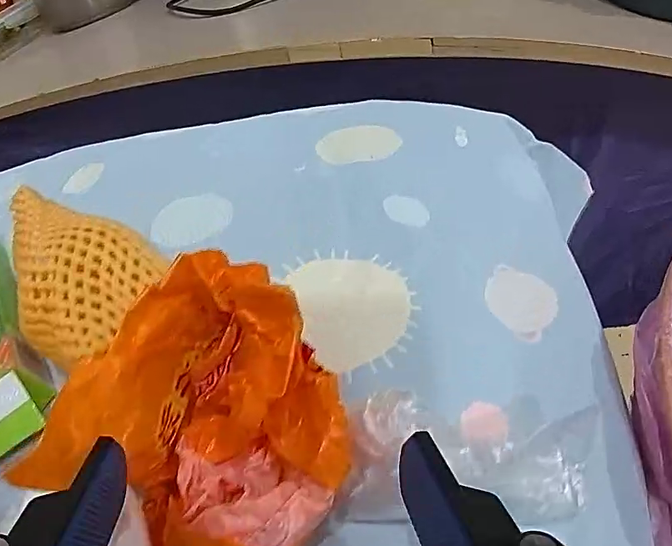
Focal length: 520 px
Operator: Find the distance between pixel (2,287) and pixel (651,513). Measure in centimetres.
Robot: 31 cm
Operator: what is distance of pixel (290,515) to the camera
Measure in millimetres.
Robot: 136 mm
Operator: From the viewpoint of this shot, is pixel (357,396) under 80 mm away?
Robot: No
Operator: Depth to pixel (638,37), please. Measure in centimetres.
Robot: 35 cm
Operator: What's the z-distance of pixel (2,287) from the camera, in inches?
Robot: 9 in
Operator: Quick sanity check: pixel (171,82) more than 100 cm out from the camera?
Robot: No
